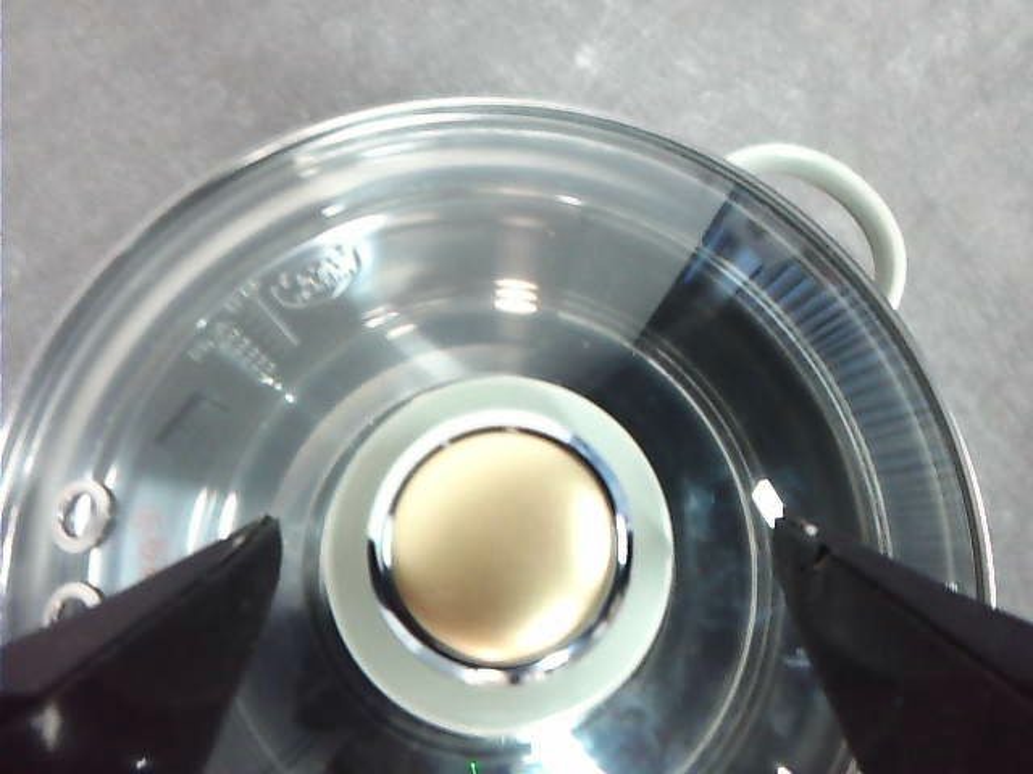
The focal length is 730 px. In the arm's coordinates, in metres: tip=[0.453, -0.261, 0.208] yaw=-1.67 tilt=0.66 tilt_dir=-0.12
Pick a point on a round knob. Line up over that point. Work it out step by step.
Round knob: pixel (504, 536)
Where the gripper would land: (528, 535)
Offset right in the image ≈ -0.004 m
Offset up in the image ≈ 0.000 m
Image right, in the arm's axes = (cos(yaw), sin(yaw)) = (cos(-1.67), sin(-1.67)) = (-0.099, -0.995)
Image up, in the arm's axes = (-sin(yaw), cos(yaw)) = (0.995, -0.099)
Move = offset right × image right + offset up × image up = -0.004 × (-0.099, -0.995) + 0.000 × (0.995, -0.099) = (0.000, 0.004) m
New position = tip + move = (0.453, -0.261) + (0.000, 0.004) = (0.453, -0.257) m
Length of the move = √(0.000² + 0.004²) = 0.004 m
Lined up before the move (within 0.02 m)? 0.004 < 0.02, so yes
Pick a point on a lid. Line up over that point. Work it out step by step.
Lid: pixel (422, 282)
Where the gripper would land: (528, 535)
Offset right in the image ≈ -0.032 m
Offset up in the image ≈ 0.088 m
Image right, in the arm's axes = (cos(yaw), sin(yaw)) = (cos(-1.67), sin(-1.67)) = (-0.099, -0.995)
Image up, in the arm's axes = (-sin(yaw), cos(yaw)) = (0.995, -0.099)
Move = offset right × image right + offset up × image up = -0.032 × (-0.099, -0.995) + 0.088 × (0.995, -0.099) = (0.091, 0.023) m
New position = tip + move = (0.453, -0.261) + (0.091, 0.023) = (0.544, -0.238) m
Length of the move = √(0.091² + 0.023²) = 0.094 m
Lined up before the move (within 0.02 m)? 0.094 ≥ 0.02, so no
